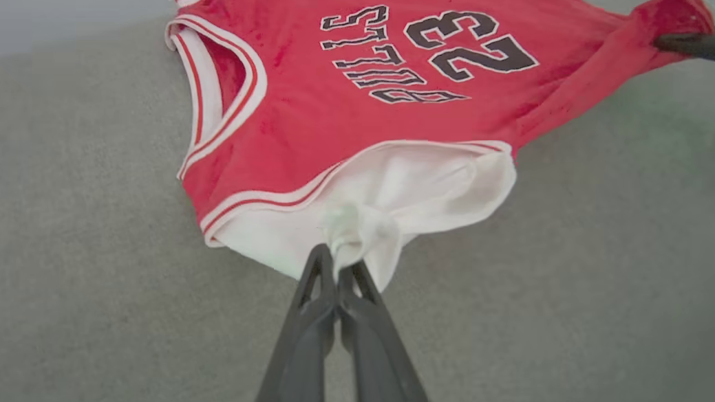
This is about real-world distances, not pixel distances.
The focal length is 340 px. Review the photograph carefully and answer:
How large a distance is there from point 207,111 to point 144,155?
0.056 meters

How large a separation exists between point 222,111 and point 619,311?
1.076ft

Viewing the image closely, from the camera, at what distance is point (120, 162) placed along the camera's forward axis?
0.235 m

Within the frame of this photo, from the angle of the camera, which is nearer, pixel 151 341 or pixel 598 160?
pixel 151 341

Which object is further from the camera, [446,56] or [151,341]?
[446,56]

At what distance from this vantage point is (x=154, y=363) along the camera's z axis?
0.187m

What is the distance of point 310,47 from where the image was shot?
28.3cm

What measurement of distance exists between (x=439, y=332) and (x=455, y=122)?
0.474 ft

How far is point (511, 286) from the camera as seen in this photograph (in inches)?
9.45

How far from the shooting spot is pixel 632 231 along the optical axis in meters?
0.275

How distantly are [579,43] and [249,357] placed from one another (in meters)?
0.366

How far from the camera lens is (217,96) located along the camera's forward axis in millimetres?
251

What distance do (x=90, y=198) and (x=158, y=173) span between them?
0.158 feet

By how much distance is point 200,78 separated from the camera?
0.851 feet

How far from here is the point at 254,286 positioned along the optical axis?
211 mm

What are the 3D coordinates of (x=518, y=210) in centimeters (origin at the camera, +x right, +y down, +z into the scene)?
(12.1, 0.7, 26.2)

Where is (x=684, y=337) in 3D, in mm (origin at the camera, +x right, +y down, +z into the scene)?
(251, 105, 260)

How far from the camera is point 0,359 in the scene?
0.578 ft

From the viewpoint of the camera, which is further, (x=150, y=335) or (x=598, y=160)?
(x=598, y=160)

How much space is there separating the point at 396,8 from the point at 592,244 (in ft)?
0.882

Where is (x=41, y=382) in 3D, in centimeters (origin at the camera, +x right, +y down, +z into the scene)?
(-18.0, 10.4, 17.5)
